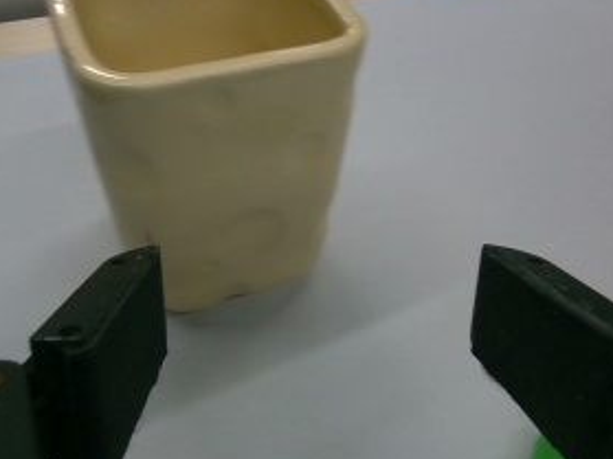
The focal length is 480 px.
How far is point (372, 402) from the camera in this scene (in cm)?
18.1

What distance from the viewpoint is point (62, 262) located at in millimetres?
207

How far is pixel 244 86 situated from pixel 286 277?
10.0cm

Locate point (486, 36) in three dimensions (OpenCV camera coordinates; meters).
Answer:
(0.143, -0.154, 0.390)

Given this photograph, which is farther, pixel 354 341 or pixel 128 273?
pixel 354 341

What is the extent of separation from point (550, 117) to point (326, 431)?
0.260 metres

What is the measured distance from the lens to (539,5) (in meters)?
0.438

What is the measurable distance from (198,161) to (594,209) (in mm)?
226

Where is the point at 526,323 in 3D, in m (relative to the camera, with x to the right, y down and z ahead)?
(0.039, 0.017, 0.086)

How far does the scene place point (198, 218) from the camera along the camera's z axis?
0.157 metres

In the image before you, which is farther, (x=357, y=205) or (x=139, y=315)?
(x=357, y=205)

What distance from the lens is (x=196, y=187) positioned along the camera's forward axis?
0.147m

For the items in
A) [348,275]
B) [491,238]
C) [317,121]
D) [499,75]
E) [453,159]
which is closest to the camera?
[317,121]

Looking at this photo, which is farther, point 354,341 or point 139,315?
point 354,341

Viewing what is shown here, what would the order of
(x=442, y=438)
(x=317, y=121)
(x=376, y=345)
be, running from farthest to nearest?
1. (x=376, y=345)
2. (x=442, y=438)
3. (x=317, y=121)

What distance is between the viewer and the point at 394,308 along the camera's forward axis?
21.0 centimetres

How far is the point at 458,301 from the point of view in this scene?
21.6 centimetres

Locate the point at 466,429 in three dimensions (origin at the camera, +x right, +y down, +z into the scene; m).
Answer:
(0.059, 0.074, 0.178)

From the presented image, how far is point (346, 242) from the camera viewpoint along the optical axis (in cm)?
23.3

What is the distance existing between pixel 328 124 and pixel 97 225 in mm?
132

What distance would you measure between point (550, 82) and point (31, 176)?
1.132ft

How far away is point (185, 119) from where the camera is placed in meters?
0.128

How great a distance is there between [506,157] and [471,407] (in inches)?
6.43
